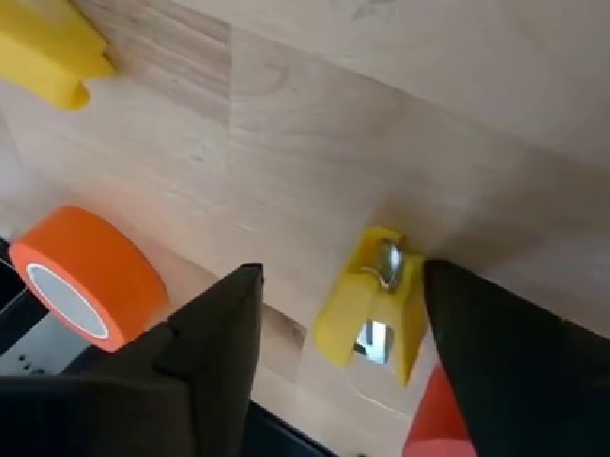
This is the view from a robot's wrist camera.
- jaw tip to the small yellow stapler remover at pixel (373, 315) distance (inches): 0.5
